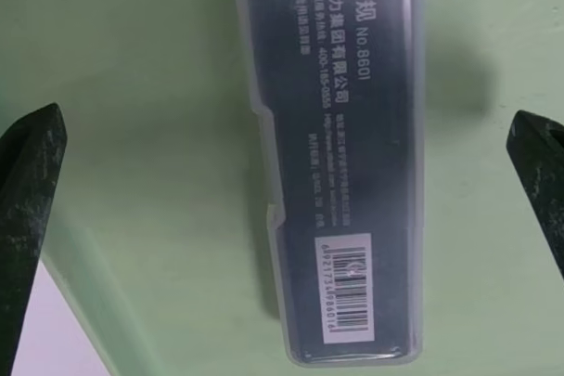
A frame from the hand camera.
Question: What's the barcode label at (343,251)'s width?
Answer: 1.3 cm

